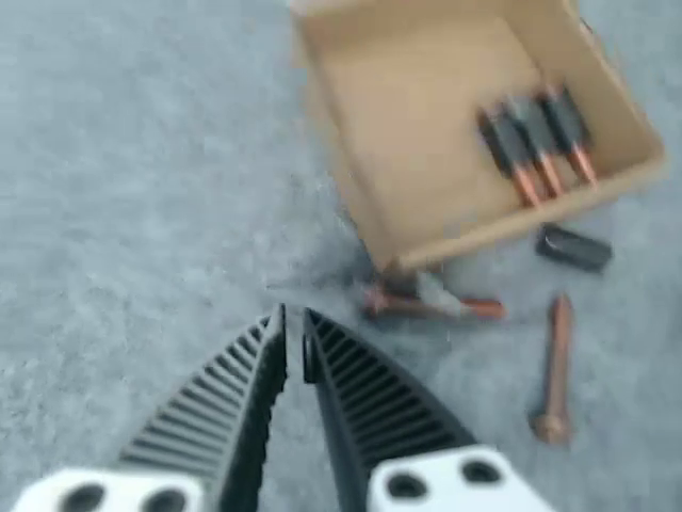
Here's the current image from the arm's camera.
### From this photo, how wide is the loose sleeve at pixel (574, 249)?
18 millimetres

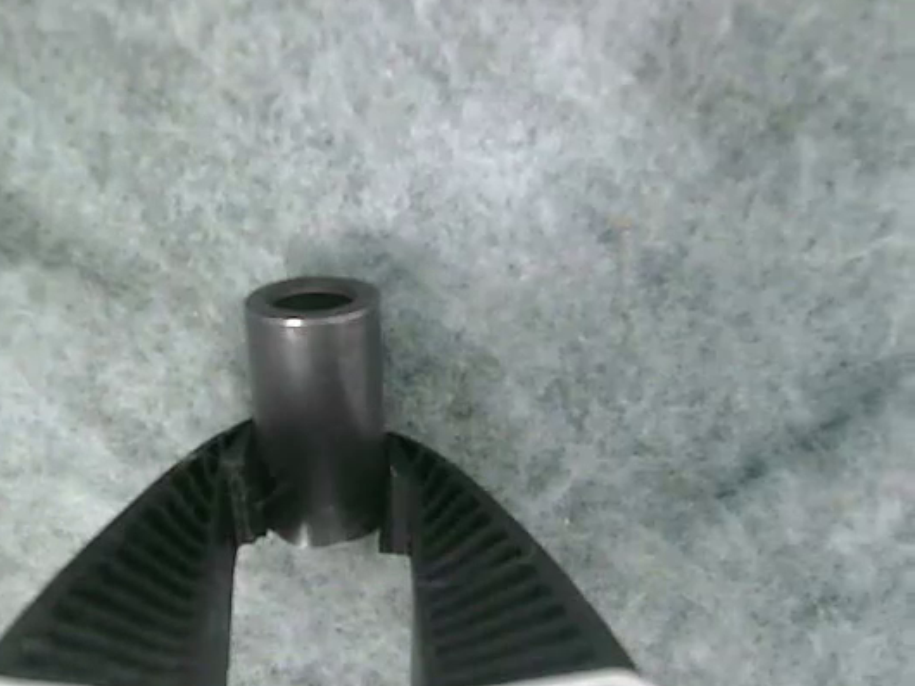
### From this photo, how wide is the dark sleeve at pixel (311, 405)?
18 millimetres

